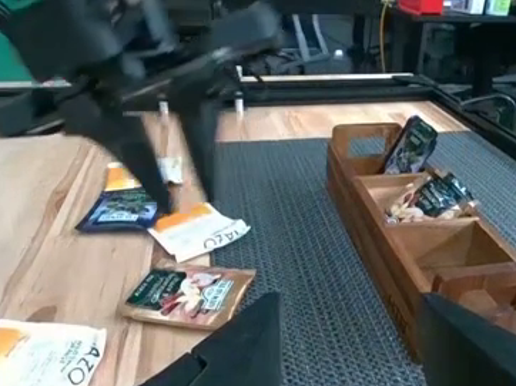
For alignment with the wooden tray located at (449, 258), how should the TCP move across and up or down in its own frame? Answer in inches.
You'd move 3.6 inches to the right and 3.2 inches down.
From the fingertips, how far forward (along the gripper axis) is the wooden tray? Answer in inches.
Around 8.5 inches forward.
